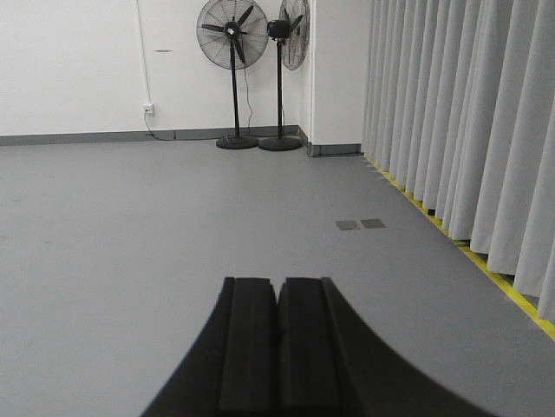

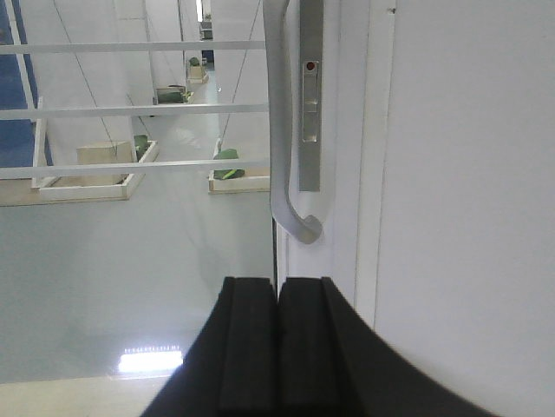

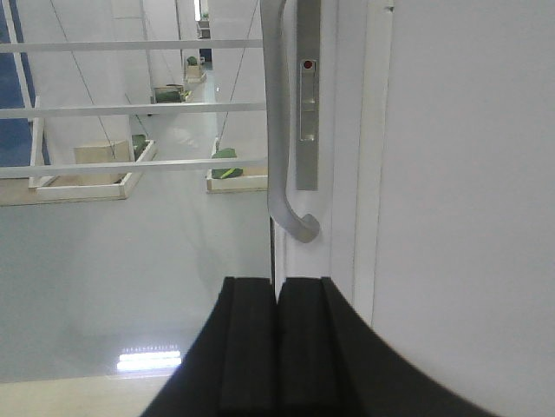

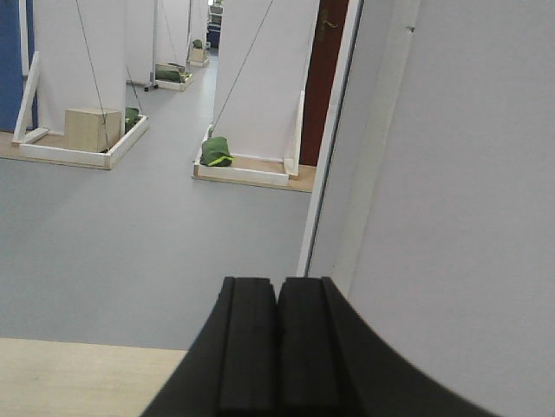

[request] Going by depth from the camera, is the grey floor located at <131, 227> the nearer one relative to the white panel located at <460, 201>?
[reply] No.
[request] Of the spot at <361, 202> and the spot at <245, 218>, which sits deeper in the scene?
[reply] The spot at <245, 218>.
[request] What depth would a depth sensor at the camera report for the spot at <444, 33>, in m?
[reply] 0.47 m.
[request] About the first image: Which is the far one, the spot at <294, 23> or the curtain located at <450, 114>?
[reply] The spot at <294, 23>.
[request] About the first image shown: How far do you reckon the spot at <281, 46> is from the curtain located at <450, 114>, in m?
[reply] 1.95 m.
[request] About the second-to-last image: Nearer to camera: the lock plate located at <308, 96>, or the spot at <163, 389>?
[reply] The spot at <163, 389>.
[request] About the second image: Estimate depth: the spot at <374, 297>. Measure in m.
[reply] 0.59 m.
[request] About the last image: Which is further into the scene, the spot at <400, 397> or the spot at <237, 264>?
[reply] The spot at <237, 264>.
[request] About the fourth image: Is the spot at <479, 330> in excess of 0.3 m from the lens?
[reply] Yes.
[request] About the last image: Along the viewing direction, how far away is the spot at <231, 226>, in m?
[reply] 2.18 m.
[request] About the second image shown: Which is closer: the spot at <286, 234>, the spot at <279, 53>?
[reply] The spot at <279, 53>.
